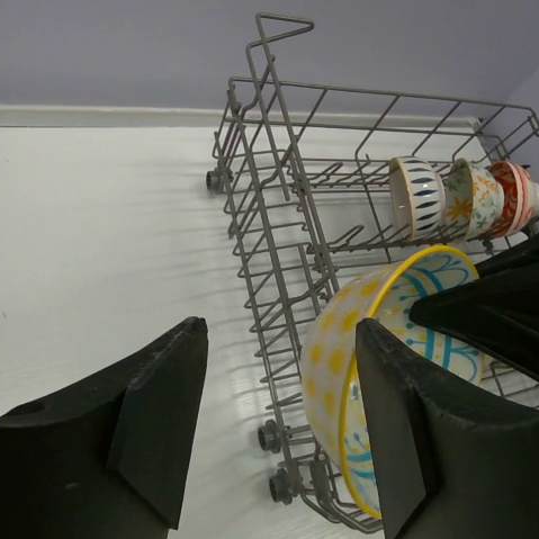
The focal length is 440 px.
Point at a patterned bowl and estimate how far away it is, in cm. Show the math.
Pixel: (475, 197)
Edges: (474, 165), (474, 236)
Size in the image = 236 - 165 = 71 px
Real size: about 9.4 cm
Depth = focal length * real size / size in the image = 440 * 9.4 / 71 = 58.3 cm
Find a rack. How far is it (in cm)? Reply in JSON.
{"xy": [303, 177], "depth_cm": 35.8}
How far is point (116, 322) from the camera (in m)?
0.486
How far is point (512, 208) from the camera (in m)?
0.599
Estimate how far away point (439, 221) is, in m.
0.550
